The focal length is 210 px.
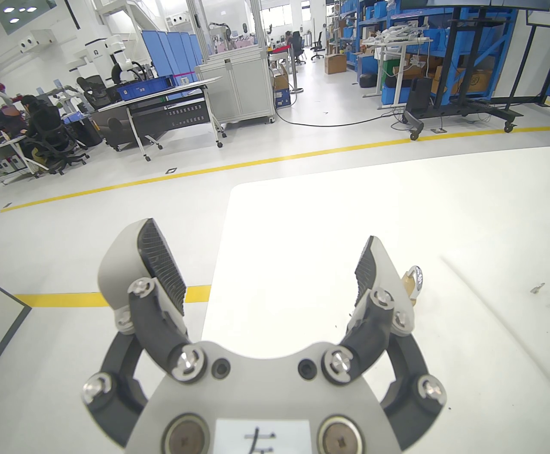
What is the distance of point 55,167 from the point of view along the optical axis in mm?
3158

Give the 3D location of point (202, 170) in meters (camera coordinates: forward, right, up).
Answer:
(2.291, -0.734, 0.630)

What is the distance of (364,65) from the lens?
4.003m

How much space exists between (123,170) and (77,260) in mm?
1614

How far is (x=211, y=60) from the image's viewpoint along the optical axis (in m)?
2.686

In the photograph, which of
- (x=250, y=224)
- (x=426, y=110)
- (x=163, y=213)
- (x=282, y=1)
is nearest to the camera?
(x=250, y=224)

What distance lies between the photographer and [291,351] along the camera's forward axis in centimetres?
25.5

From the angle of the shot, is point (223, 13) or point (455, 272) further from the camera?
point (223, 13)

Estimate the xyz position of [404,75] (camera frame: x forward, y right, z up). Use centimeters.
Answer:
(257.5, 181.7, 201.6)

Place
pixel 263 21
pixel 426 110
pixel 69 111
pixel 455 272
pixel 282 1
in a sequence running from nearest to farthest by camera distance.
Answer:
pixel 455 272
pixel 426 110
pixel 263 21
pixel 69 111
pixel 282 1

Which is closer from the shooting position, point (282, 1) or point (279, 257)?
point (279, 257)

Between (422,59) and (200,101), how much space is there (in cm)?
293.9

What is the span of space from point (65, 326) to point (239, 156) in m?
2.109

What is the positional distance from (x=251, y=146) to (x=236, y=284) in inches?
99.72

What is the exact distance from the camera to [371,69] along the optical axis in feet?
13.091

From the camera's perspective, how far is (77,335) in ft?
3.540

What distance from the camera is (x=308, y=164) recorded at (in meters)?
2.019

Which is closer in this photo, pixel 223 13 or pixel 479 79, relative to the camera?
pixel 479 79

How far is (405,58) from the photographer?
2620mm

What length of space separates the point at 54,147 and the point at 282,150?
3.864 metres

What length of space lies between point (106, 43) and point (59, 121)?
1.529 m

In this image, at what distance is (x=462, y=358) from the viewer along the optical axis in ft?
0.703

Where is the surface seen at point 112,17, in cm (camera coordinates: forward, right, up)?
(474.3, -407.7, 548.1)
